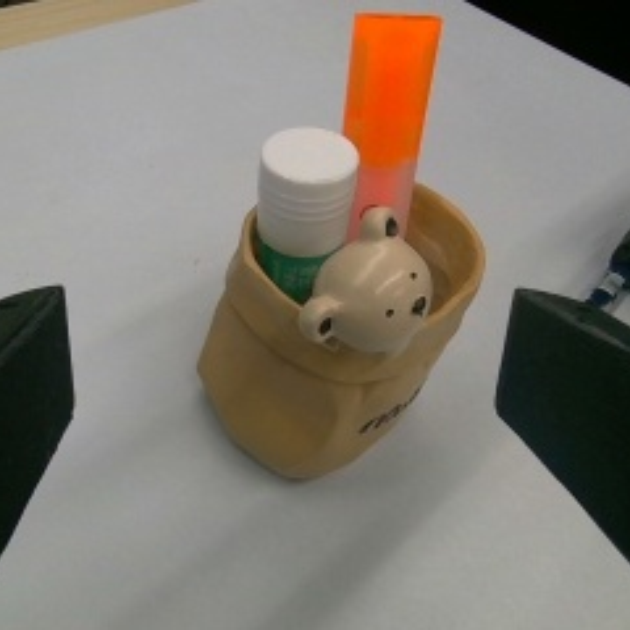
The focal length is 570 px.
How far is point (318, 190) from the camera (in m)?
0.140
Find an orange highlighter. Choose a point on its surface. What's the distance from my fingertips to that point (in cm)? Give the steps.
Where the fingertips would meet: pixel (301, 347), depth ≈ 11.2 cm
Orange highlighter: pixel (395, 45), depth ≈ 15.4 cm
Ahead = object depth - fingertip depth = 15.4 - 11.2 = 4.2 cm
Right of the fingertips ≈ 3.0 cm
Down from the fingertips ≈ -8.0 cm
Distance = √(ahead² + right² + down²) = √(4.2² + 3.0² + (-8.0)²) = 9.5 cm
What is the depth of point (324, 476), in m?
0.203
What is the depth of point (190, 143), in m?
0.317
